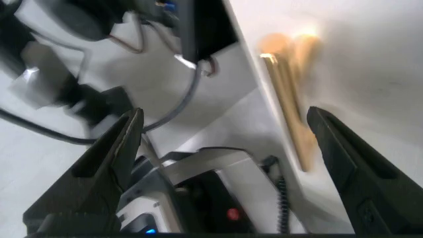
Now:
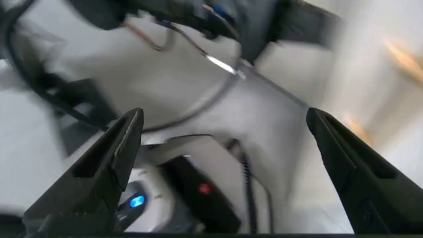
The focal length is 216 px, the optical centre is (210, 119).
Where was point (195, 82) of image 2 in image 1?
[241, 77]
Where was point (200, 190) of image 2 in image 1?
[228, 215]
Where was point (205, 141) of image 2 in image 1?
[239, 157]
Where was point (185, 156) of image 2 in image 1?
[216, 172]
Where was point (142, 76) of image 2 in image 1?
[177, 79]
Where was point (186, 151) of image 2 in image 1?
[218, 166]
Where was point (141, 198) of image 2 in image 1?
[151, 231]
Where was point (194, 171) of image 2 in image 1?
[224, 191]
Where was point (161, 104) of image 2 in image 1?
[203, 104]
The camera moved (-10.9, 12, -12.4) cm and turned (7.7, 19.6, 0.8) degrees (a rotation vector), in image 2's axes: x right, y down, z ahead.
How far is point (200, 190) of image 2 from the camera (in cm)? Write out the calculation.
In image 1: (228, 215)
Lens distortion: small
With the camera's turn undone = (228, 215) rotated by (-7.7, -19.6, -0.8) degrees = (153, 256)
Parallax in y = 256 - 190 = 66 px
Pixels from centre = 256 - 119 = 137 px
Depth = (focal length * move down - pixels from centre * move ahead) / parallax = (216 * 12 - 137 * (-12.4)) / 66 = (2592 - (-1698.8)) / 66 = 4290.8 / 66 = 65.0 cm
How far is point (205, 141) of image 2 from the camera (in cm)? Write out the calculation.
In image 1: (239, 157)
Lens distortion: small
With the camera's turn undone = (239, 157) rotated by (-7.7, -19.6, -0.8) degrees = (165, 189)
Parallax in y = 189 - 141 = 48 px
Pixels from centre = 189 - 119 = 70 px
Depth = (focal length * move down - pixels from centre * move ahead) / parallax = (216 * 12 - 70 * (-12.4)) / 48 = (2592 - (-868)) / 48 = 3460 / 48 = 72.1 cm
